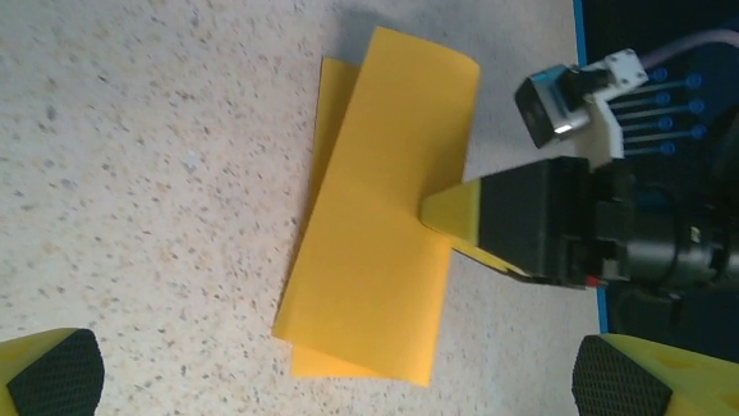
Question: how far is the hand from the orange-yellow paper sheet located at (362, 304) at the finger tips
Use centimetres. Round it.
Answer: 19

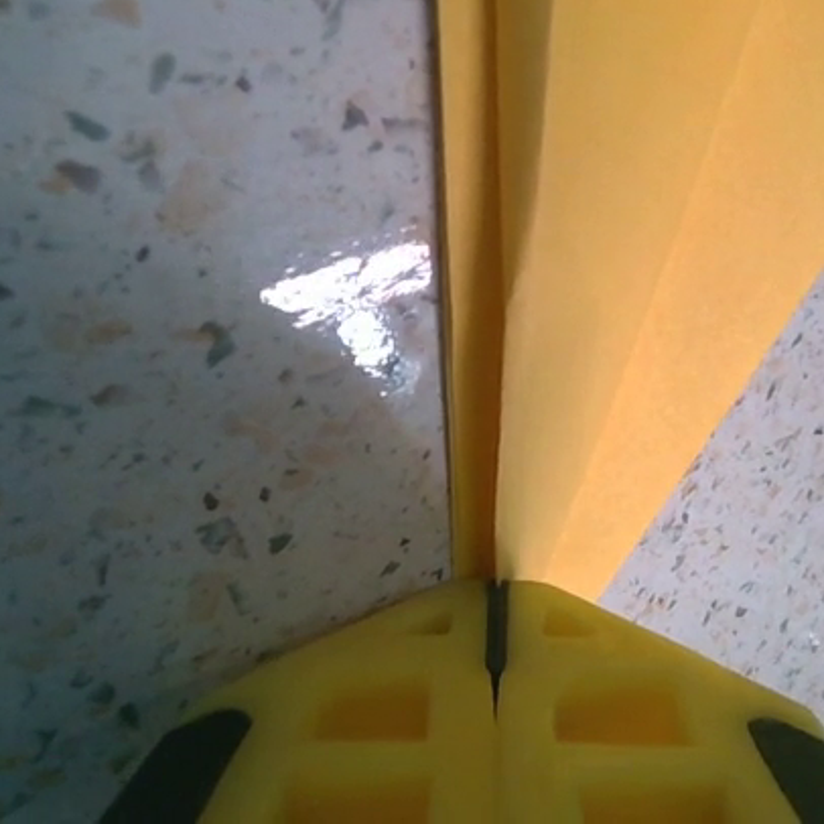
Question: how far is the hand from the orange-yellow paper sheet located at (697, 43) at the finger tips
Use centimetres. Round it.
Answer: 7

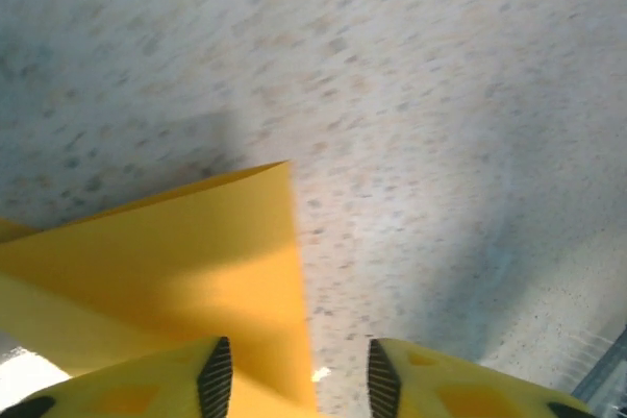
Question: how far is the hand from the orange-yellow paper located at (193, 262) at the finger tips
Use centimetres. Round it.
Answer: 4

